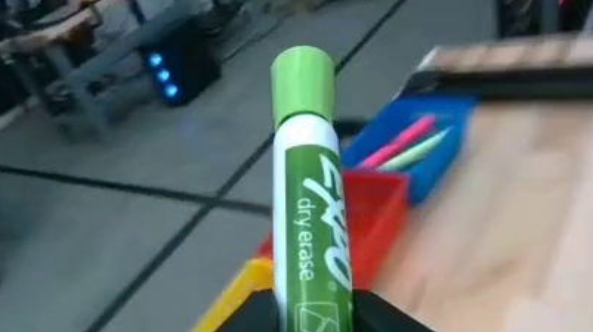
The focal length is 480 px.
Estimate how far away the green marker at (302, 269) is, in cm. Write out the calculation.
True span ≈ 1.7 cm
Edge pixels: (272, 269), (351, 269)
Span in the image = 351 - 272 = 79 px
Depth = focal length * true span / span in the image = 480 * 1.7 / 79 = 10.3 cm
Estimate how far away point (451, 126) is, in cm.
59.6
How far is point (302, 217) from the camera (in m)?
0.105
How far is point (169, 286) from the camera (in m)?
2.017
